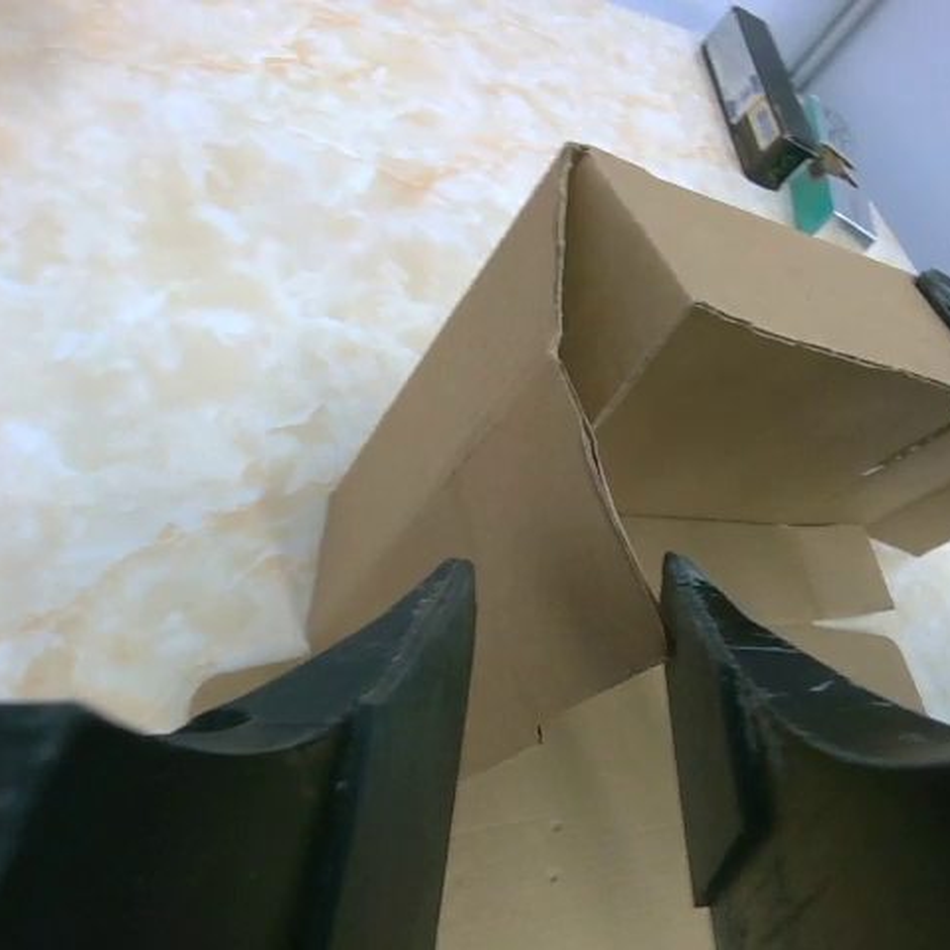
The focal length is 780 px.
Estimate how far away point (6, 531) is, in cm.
24.1
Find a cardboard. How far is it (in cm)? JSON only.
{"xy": [596, 307], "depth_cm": 16.7}
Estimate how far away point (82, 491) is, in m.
0.26
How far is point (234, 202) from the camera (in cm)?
35.1
